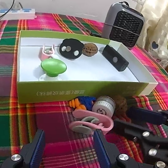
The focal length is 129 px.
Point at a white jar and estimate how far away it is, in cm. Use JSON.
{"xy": [103, 104], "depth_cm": 14.8}
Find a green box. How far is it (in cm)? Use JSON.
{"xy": [81, 91], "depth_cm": 15.8}
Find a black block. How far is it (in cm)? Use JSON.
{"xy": [115, 60], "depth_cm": 25.4}
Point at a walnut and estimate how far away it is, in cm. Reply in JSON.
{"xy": [90, 49], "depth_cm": 24.4}
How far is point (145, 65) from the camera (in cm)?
33.5
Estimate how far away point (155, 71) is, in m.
0.329
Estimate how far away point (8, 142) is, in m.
0.118
